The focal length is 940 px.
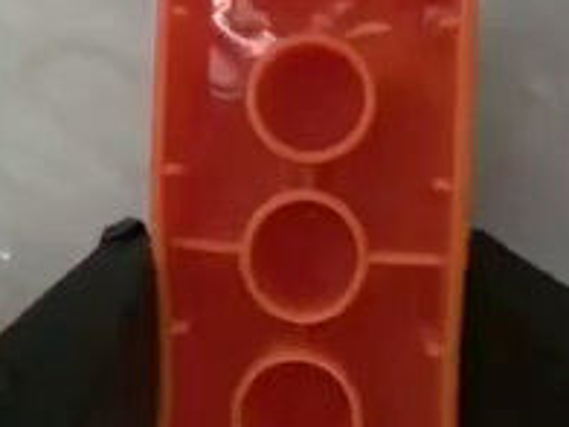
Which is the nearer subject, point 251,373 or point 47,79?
point 251,373

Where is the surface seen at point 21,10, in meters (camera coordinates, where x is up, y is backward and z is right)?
(0.026, -0.116, -0.034)

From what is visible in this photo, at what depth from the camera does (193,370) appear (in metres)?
0.096

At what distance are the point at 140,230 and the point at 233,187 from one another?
1.6 centimetres

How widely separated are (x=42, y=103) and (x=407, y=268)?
52 mm

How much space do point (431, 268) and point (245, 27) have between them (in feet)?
0.098

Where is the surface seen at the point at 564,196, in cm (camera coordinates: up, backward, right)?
(0.2, -11.1, 3.2)

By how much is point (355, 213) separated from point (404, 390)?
0.018m

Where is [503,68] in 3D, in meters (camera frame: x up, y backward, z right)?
(0.017, -0.110, 0.025)

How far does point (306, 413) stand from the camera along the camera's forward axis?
95 mm

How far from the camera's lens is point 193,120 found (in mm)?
94

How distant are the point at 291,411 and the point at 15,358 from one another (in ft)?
0.106

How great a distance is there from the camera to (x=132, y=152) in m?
0.115

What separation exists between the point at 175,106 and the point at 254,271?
0.060 ft

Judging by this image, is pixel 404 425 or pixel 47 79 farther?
pixel 47 79

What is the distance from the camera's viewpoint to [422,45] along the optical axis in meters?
0.092

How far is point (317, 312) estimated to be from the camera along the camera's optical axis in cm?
9.1

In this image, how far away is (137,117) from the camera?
11.5 cm

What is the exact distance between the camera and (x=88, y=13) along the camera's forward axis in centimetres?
11.5

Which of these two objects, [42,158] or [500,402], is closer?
[500,402]

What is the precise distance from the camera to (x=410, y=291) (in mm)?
94
